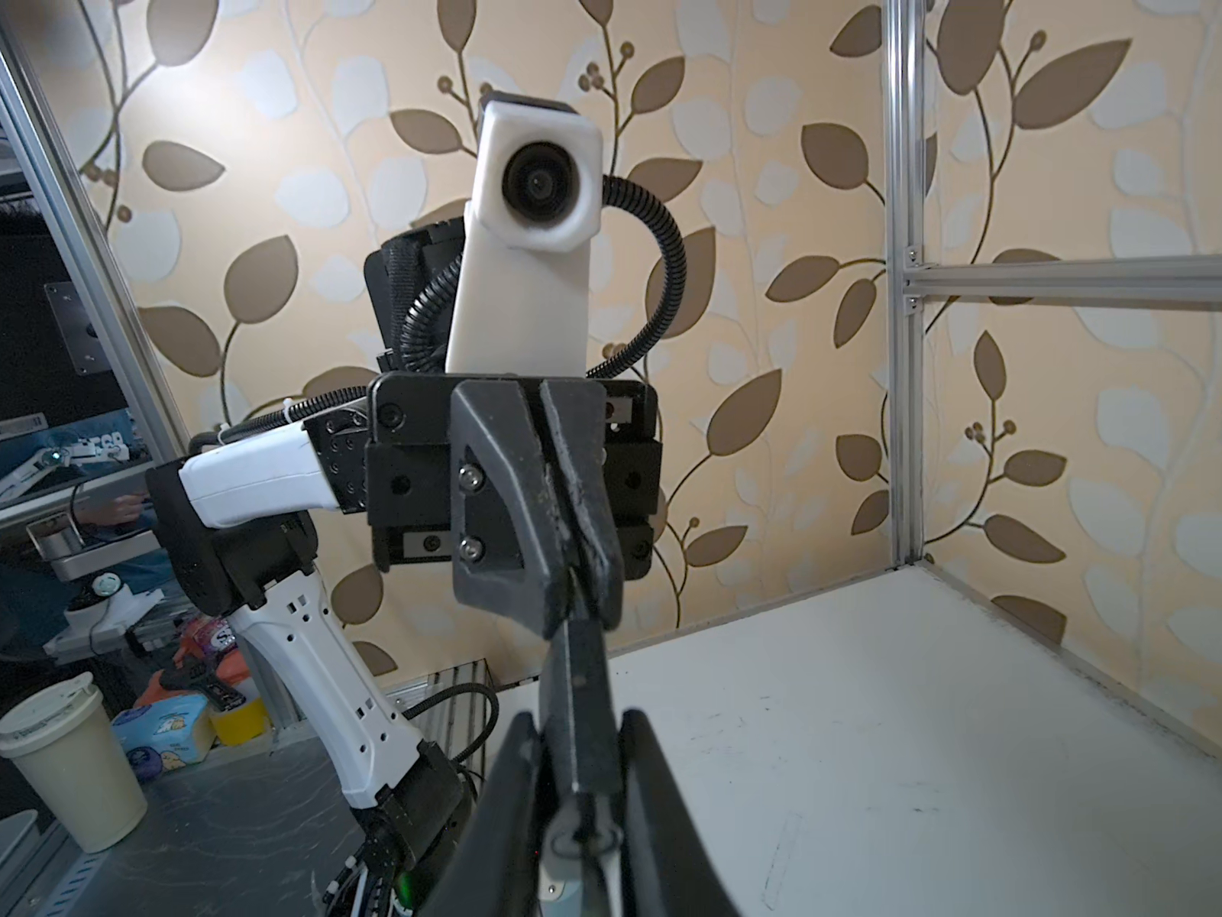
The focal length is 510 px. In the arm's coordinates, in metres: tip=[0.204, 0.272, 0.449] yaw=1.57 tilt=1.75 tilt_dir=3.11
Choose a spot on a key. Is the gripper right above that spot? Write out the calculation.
Key: at (577, 842)
Going straight down, the gripper lands at: (576, 739)
Gap right in the picture: about 0.001 m
Gap up in the picture: about -0.027 m
Picture right, in the arm's axes = (cos(yaw), sin(yaw)) = (cos(1.57), sin(1.57)) = (0.001, 1.000)
Picture up, in the arm's axes = (-sin(yaw), cos(yaw)) = (-1.000, 0.001)
Move = gap right * picture right + gap up * picture up = 0.001 * (0.001, 1.000) + (-0.027) * (-1.000, 0.001) = (0.027, 0.001) m
Target = tip + move = (0.204, 0.272) + (0.027, 0.001) = (0.231, 0.273) m
Distance to move = sqrt(0.027^2 + 0.001^2) = 0.027 m
Lined up (within 0.02 m)? 0.027 >= 0.02, so no
